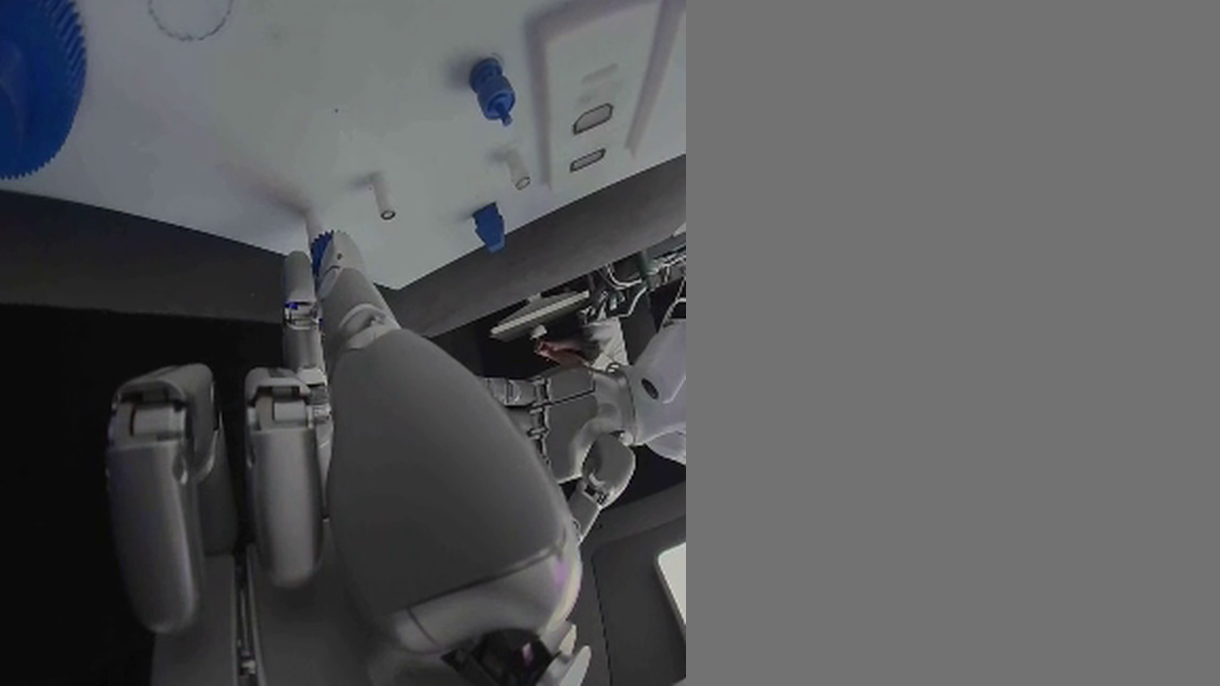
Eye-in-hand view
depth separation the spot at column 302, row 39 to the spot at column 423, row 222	12 cm.
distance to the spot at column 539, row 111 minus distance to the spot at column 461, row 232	-11 cm.
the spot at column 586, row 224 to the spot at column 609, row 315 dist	122 cm.
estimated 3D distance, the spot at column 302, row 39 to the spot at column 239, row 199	7 cm.
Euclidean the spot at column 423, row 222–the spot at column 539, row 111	10 cm.
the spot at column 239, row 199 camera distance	12 cm.
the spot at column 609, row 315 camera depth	96 cm.
